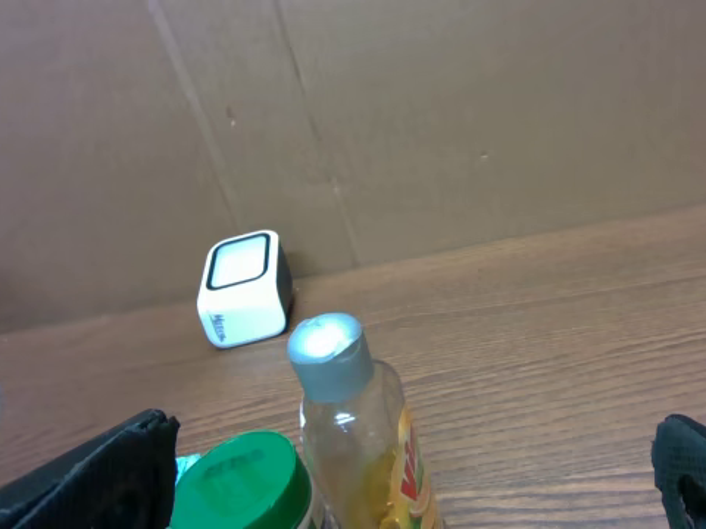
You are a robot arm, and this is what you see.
Horizontally in the photo, is the path from the yellow bottle at x=358, y=431 to the green-lidded jar at x=246, y=490 to the right or to the left?
left
The spot occupied by the green-lidded jar at x=246, y=490 is where the silver cap at x=328, y=350 needs to end up; what move in the camera's left/right, up/down and forward/back directions gets it there?
5.1 centimeters to the left; 7.8 centimeters down; 5.0 centimeters forward
As seen in the frame, should the silver cap at x=328, y=350 be carried up or down to reach the yellow bottle at x=358, y=431?
down
